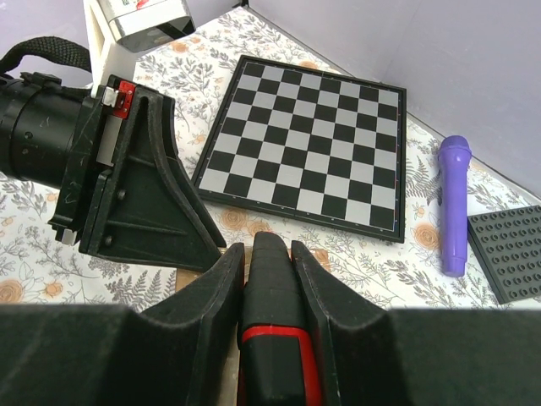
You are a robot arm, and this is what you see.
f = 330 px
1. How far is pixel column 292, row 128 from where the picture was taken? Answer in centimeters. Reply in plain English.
Somewhere near 54.5 centimeters.
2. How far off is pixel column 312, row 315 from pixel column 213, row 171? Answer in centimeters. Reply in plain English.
About 43.8 centimeters, straight-line.
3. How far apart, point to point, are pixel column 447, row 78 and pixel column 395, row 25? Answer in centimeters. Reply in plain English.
I'd say 12.4 centimeters.
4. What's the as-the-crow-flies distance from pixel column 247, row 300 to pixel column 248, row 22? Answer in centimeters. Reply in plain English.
roughly 74.3 centimeters
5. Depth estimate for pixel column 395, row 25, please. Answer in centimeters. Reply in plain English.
It's about 55.3 centimeters away.
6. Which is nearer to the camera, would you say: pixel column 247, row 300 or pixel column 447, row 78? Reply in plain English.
Going with pixel column 247, row 300.
